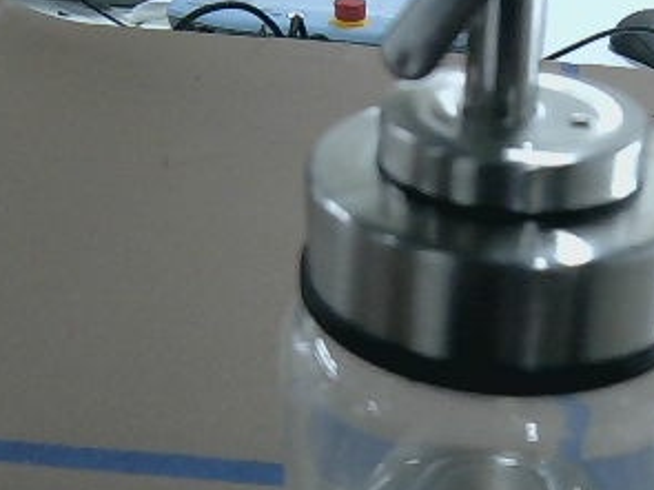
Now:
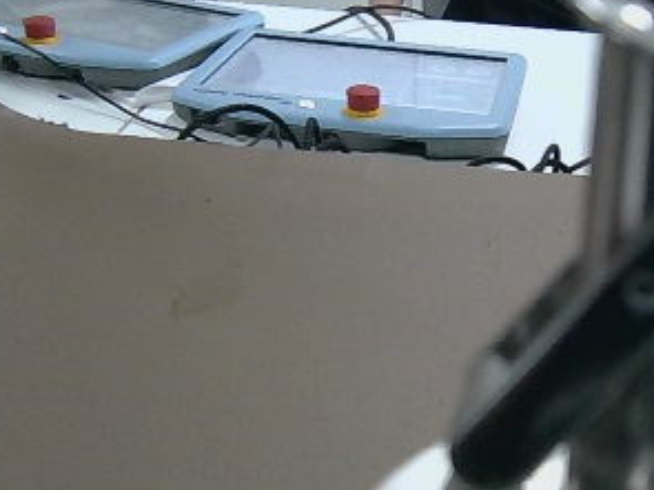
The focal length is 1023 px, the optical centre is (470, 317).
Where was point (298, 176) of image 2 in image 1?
[282, 58]
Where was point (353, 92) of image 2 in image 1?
[340, 2]
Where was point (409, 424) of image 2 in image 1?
hidden
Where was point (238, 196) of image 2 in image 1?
[225, 73]
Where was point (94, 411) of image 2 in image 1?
[93, 235]
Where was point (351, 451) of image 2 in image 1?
hidden
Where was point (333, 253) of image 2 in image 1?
[311, 119]
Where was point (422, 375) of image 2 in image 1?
hidden
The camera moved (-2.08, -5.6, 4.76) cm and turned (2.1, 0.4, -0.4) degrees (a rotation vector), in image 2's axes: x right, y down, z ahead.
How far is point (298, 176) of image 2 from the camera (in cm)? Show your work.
Match in image 1: (282, 58)
Lens distortion: small
Corrected for the turn = (282, 58) rotated by (-2.1, -0.4, 0.4) degrees = (278, 96)
Disparity in y = 96 - 176 = -80 px
Pixels from centre = 96 - 317 = -221 px
Depth = (focal length × move down - pixels from centre × move ahead) / disparity = (1023 × (-5.6) - (-221) × 4.76) / (-80) = (-5728.8 - (-1051.96)) / (-80) = -4676.84 / (-80) = 58.5 cm
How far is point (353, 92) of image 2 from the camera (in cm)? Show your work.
Match in image 1: (340, 2)
Lens distortion: small
Corrected for the turn = (340, 2) rotated by (-2.1, -0.4, 0.4) degrees = (336, 41)
Disparity in y = 41 - 92 = -51 px
Pixels from centre = 41 - 317 = -276 px
Depth = (focal length × move down - pixels from centre × move ahead) / disparity = (1023 × (-5.6) - (-276) × 4.76) / (-51) = (-5728.8 - (-1313.76)) / (-51) = -4415.04 / (-51) = 86.6 cm
